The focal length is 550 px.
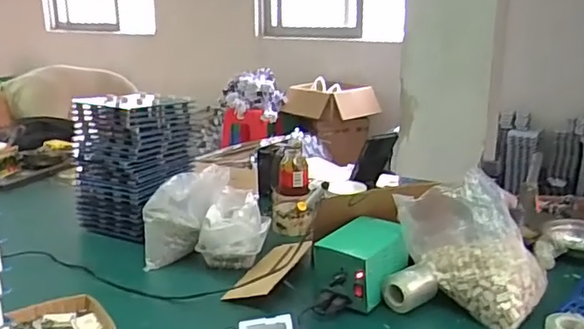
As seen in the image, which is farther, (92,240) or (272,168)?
(272,168)

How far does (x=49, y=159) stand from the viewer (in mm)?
1412

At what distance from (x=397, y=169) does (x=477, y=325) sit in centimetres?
141.4

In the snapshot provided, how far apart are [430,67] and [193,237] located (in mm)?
1260

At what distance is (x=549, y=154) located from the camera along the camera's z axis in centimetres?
245.7

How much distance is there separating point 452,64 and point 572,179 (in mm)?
920

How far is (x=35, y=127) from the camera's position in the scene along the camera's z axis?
1588 mm

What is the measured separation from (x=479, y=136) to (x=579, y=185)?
0.769 metres

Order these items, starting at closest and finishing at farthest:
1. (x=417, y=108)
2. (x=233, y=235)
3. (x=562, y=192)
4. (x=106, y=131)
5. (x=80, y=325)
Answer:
1. (x=80, y=325)
2. (x=233, y=235)
3. (x=106, y=131)
4. (x=417, y=108)
5. (x=562, y=192)

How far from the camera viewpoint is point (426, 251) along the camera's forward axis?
84.2cm

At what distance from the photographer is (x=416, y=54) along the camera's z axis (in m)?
1.959

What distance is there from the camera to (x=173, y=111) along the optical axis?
1.079 metres

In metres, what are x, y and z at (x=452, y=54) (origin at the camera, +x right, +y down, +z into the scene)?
(0.535, -0.364, 1.838)

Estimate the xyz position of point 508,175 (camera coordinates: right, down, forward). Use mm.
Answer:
(980, 48, 2499)

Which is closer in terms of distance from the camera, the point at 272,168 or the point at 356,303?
the point at 356,303

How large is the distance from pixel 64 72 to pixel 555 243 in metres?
1.790

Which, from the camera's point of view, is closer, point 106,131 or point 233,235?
point 233,235

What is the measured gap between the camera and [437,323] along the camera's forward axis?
768mm

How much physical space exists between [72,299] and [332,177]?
128.5 cm

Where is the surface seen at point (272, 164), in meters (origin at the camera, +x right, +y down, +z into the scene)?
(-0.042, 0.000, 1.184)

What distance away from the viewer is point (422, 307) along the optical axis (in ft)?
2.613

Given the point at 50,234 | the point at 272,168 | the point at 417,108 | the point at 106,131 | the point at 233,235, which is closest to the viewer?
the point at 233,235

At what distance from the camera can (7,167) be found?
1.361m
